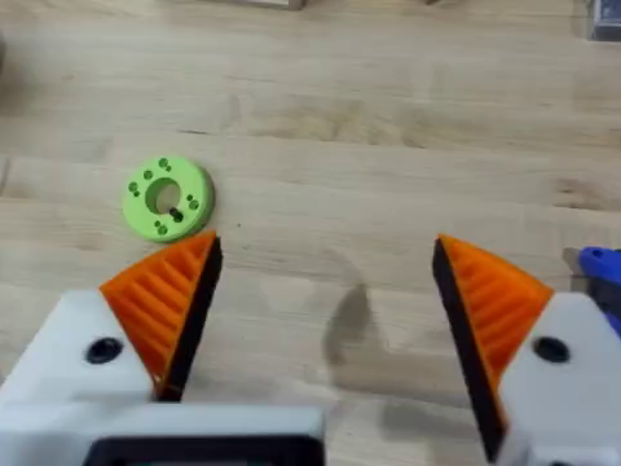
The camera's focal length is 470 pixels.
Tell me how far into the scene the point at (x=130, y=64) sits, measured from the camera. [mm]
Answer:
527 mm
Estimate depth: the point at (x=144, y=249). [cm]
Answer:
47.4 cm
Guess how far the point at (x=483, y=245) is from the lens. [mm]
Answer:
415 mm
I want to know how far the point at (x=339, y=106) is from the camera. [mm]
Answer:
470 mm
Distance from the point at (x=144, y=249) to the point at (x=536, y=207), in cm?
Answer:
37.1 cm
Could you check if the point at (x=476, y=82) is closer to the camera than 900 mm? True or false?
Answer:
true
